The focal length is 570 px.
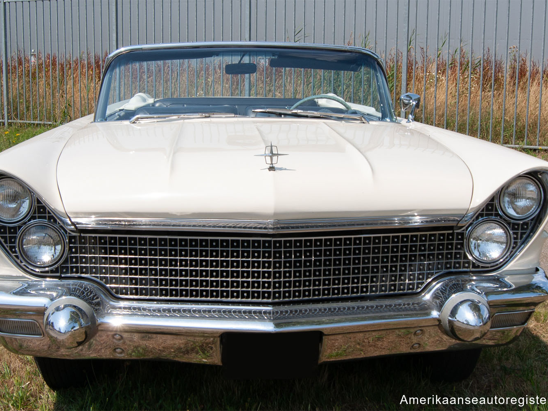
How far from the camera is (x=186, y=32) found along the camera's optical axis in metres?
8.50

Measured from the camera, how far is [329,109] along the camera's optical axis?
300 centimetres

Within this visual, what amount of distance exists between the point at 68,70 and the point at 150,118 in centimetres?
757

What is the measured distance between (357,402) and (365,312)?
61cm

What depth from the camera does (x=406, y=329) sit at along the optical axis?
5.90 feet

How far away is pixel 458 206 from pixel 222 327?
84cm

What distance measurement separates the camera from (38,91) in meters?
9.13

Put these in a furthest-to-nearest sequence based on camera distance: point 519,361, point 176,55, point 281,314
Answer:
point 176,55, point 519,361, point 281,314

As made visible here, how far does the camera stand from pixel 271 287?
178 cm

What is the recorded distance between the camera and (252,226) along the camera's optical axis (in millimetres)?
1709

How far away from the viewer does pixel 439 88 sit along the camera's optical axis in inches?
323

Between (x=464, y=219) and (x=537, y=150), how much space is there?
6.10 meters

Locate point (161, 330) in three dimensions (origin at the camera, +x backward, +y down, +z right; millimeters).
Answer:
(-1710, 380, -340)

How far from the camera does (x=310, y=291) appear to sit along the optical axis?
183cm

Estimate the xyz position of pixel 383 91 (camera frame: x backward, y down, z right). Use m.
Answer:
(-3.12, -0.62, 0.60)

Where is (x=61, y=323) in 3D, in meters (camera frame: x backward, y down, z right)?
(-1.68, 0.35, -0.64)

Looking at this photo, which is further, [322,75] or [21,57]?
[21,57]

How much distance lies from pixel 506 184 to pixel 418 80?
6.75m

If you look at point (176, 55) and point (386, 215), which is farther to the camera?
point (176, 55)

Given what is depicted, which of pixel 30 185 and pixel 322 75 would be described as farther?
pixel 322 75

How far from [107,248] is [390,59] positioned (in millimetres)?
6980

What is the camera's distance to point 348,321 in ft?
5.73

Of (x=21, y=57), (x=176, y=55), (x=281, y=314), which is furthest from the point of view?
(x=21, y=57)
